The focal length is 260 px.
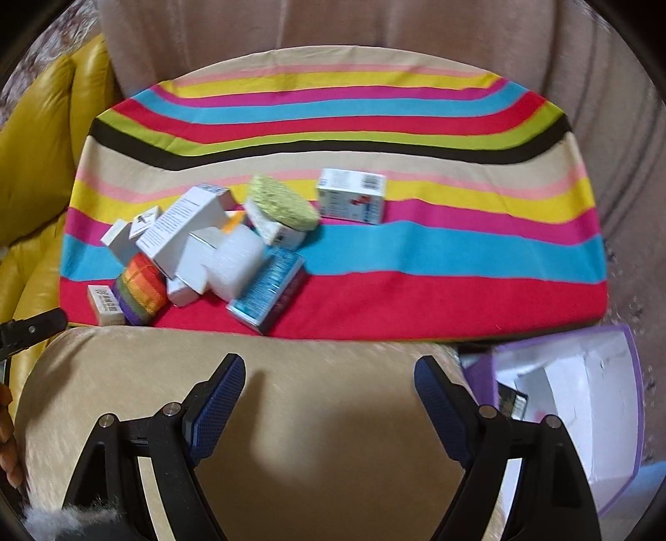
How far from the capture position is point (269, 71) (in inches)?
16.50

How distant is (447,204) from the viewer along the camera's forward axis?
284 millimetres

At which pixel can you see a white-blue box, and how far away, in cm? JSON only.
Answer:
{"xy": [351, 200], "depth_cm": 24.4}

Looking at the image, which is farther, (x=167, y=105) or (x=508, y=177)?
(x=167, y=105)

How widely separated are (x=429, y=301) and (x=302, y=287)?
0.372 feet

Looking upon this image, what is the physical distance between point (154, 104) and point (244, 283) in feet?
1.75

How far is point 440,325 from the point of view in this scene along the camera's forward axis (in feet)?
0.67

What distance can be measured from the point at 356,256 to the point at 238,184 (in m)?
0.20

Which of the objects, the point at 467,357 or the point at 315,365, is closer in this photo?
the point at 315,365

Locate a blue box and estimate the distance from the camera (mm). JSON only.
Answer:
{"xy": [268, 294], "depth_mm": 192}

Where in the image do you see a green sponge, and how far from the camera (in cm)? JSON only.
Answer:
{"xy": [284, 201], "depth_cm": 21.6}

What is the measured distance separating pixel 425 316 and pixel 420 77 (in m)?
0.56

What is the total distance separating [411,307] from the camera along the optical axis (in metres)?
0.21

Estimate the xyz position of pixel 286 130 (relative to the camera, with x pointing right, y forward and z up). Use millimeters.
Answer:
(-78, 413, 299)

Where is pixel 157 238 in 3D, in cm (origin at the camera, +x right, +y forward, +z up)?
(-15.0, 18.8, 4.5)

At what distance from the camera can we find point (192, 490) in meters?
0.04

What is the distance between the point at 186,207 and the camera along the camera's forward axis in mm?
203

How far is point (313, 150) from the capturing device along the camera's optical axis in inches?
14.26

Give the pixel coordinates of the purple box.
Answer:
(582, 399)

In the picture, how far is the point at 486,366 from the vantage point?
18.0 centimetres

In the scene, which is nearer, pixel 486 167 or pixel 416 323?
pixel 416 323
